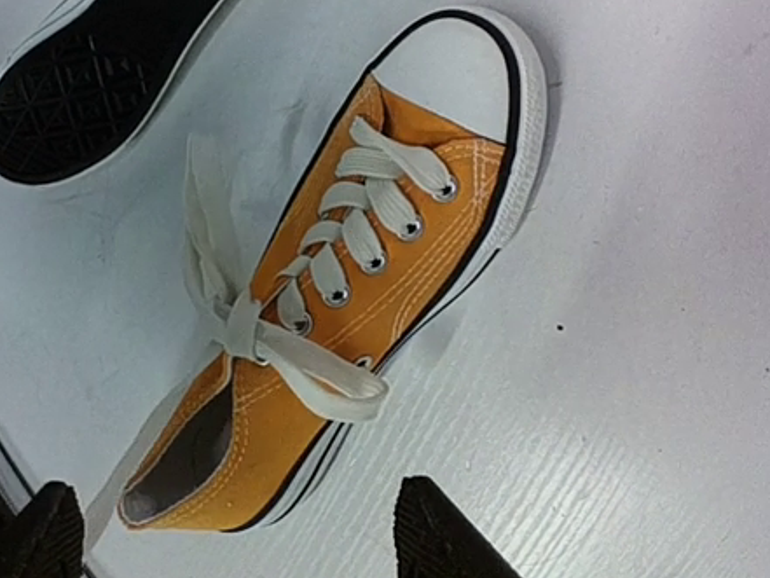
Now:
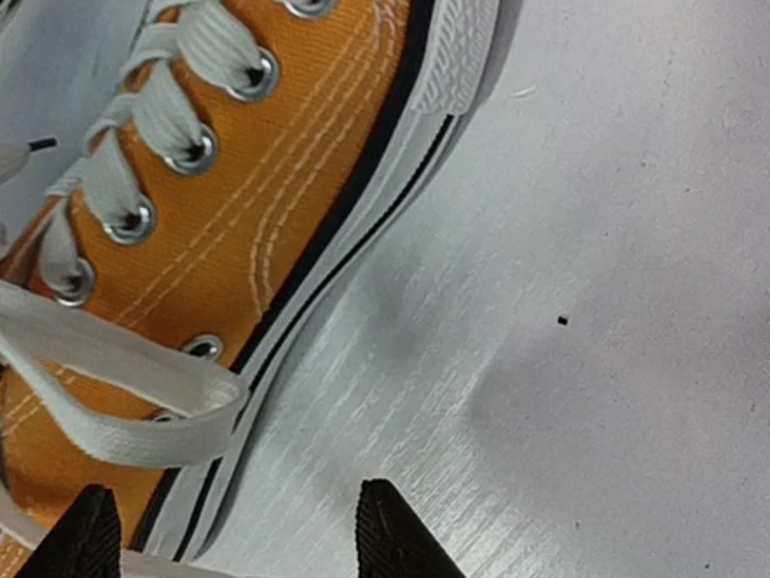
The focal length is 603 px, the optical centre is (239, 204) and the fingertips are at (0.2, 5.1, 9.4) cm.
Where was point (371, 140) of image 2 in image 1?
[460, 263]
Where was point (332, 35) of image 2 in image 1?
[451, 212]
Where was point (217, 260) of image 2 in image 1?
[379, 318]
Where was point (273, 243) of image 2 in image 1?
[407, 311]
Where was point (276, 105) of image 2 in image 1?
[420, 244]
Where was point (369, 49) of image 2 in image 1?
[467, 221]
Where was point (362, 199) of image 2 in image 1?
[452, 291]
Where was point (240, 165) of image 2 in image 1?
[398, 272]
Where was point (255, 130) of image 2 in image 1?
[408, 255]
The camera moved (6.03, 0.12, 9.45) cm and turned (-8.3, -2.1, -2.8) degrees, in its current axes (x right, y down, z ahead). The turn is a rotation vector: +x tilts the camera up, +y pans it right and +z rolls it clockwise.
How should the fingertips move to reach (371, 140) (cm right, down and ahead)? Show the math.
In image 1: (460, 263)
Lens distortion: too large to triangulate
Depth ≈ 10.4 cm
Right of the camera = (x − centre x) × depth ÷ focal length = (371 − 239) × 10.4 ÷ 603 = 2.3 cm
Down from the camera = (y − centre y) × depth ÷ focal length = (140 − 204) × 10.4 ÷ 603 = -1.1 cm
Offset = (right, down, depth) − fingertips = (2.3, -1.1, 10.4) − (0.2, 5.1, 9.4) = (2.1, -6.2, 1.0) cm
Between the fingers? no
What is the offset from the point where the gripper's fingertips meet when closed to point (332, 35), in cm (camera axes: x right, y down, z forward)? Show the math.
In image 1: (451, 212)
Lens distortion: too large to triangulate
Depth ≈ 9.7 cm
Right of the camera = (x − centre x) × depth ÷ focal length = (332 − 239) × 9.7 ÷ 603 = 1.5 cm
Down from the camera = (y − centre y) × depth ÷ focal length = (35 − 204) × 9.7 ÷ 603 = -2.7 cm
Offset = (right, down, depth) − fingertips = (1.5, -2.7, 9.7) − (0.2, 5.1, 9.4) = (1.3, -7.8, 0.3) cm
Between the fingers? no
